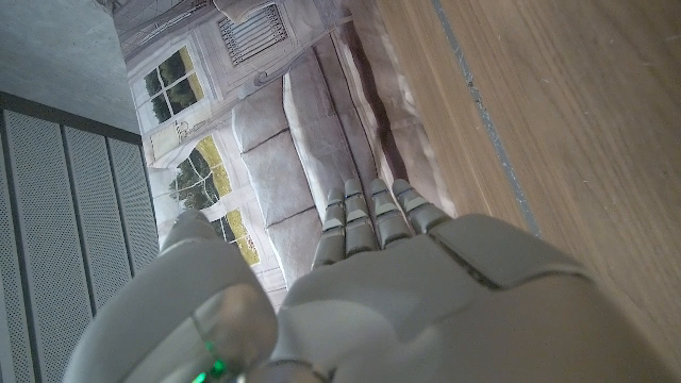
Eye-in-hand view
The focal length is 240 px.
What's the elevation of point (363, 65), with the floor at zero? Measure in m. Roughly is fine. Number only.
0.09

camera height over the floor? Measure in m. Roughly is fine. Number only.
0.16

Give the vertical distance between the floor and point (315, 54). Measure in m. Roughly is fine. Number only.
0.19

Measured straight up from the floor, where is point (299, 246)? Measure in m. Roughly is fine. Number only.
0.36

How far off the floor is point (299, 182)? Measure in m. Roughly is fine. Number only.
0.32

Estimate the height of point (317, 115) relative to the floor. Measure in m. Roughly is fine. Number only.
0.23

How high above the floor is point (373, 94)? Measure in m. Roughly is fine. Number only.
0.09

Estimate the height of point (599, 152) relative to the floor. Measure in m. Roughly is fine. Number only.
0.00

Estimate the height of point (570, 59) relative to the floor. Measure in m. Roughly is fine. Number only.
0.00

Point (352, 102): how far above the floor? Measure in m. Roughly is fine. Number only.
0.14

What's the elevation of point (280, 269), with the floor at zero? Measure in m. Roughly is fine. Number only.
0.44

